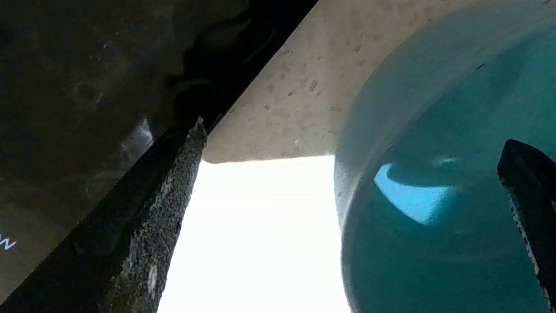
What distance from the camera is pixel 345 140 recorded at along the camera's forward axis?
0.421 ft

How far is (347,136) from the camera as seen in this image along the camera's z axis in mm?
128

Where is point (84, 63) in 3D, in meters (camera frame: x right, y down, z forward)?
(-0.054, -0.026, 0.122)

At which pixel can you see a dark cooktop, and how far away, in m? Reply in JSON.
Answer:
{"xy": [3, 117], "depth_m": 0.127}

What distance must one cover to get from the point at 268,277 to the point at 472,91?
0.324 ft

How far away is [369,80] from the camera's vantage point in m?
0.129

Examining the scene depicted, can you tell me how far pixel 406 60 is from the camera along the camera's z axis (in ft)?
0.386

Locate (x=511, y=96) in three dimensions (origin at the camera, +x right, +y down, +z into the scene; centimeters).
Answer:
(8.0, -2.1, 13.5)

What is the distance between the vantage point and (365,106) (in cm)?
12.3

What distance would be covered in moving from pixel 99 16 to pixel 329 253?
4.20 inches

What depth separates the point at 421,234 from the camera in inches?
6.01

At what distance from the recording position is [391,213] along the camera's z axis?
149 mm

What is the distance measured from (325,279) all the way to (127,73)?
0.100m

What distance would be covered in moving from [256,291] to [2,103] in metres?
0.103

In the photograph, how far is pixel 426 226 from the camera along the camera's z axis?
0.153m
